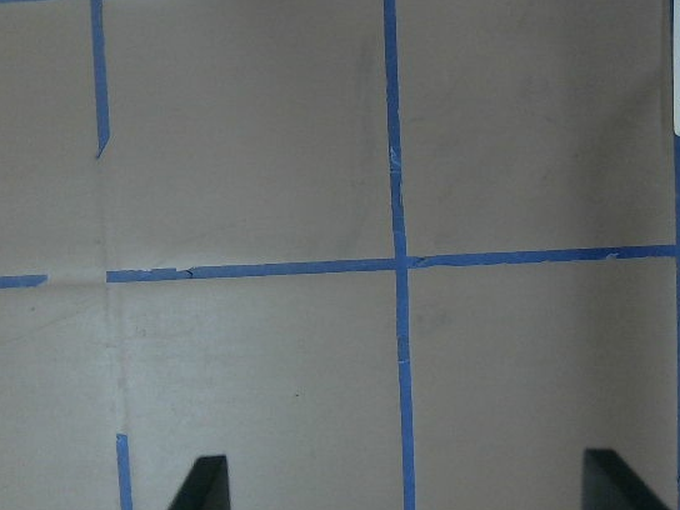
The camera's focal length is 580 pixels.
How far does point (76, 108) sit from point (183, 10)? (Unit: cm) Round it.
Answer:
Approximately 12 centimetres.
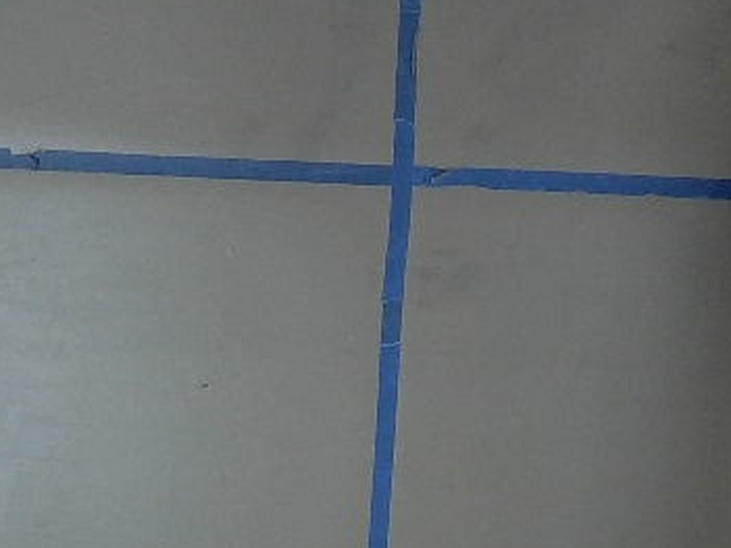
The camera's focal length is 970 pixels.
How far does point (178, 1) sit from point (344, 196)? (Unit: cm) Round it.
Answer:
Approximately 12 centimetres.
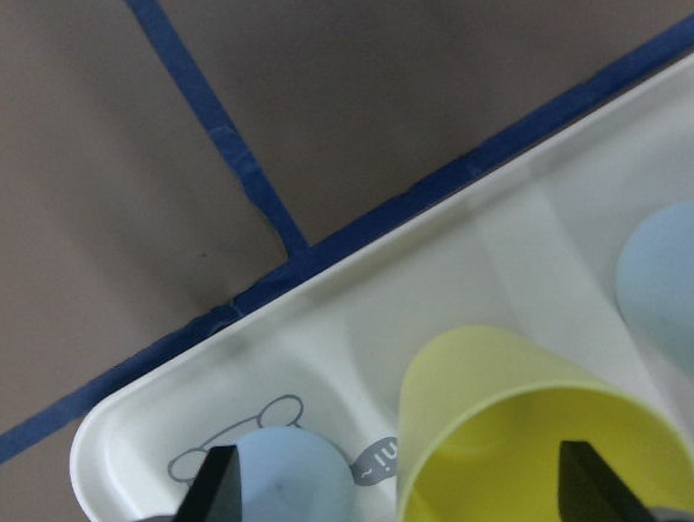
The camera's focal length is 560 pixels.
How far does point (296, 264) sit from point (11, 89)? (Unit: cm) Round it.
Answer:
Approximately 12 centimetres.
